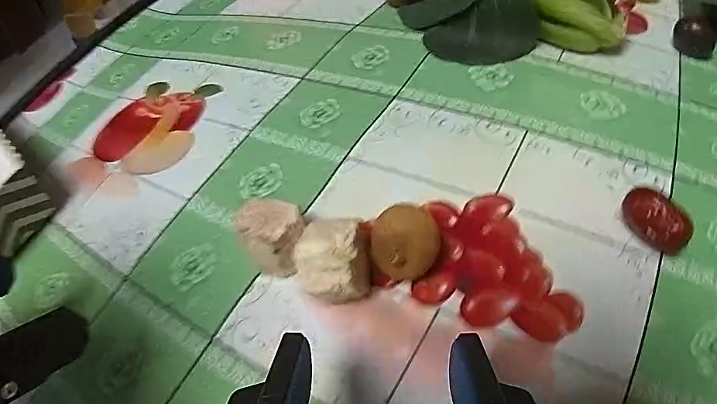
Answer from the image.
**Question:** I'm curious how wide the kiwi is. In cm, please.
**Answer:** Around 2.4 centimeters.

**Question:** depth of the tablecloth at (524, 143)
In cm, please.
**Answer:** Around 19.8 centimeters.

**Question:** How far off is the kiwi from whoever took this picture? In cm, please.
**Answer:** Around 15.4 centimeters.

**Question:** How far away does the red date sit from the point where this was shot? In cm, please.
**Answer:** Around 14.7 centimeters.

